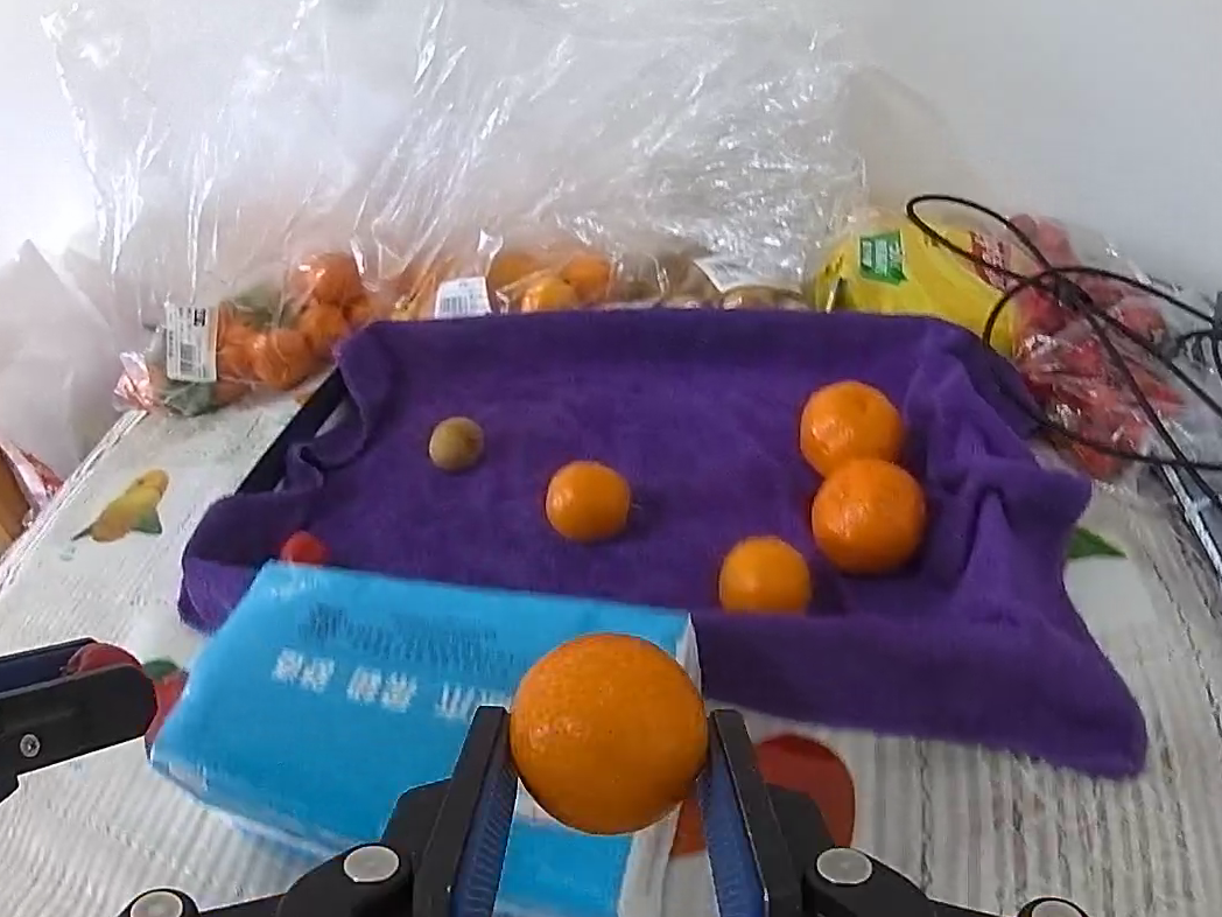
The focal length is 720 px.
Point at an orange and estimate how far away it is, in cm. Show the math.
Position in the image: (609, 730)
Endpoints: (557, 648), (659, 818)
Size in the image = √((659 − 557)² + (818 − 648)²) = 198 px
Physical size ≈ 3.1 cm
Depth = focal length × physical size ÷ size in the image = 720 × 3.1 ÷ 198 = 11.3 cm
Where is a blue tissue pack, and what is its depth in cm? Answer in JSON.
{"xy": [337, 693], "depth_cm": 18.9}
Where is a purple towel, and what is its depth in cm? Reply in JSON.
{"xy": [973, 646], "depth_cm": 19.8}
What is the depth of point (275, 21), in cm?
31.9
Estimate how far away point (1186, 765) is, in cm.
18.2
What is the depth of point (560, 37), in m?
0.305
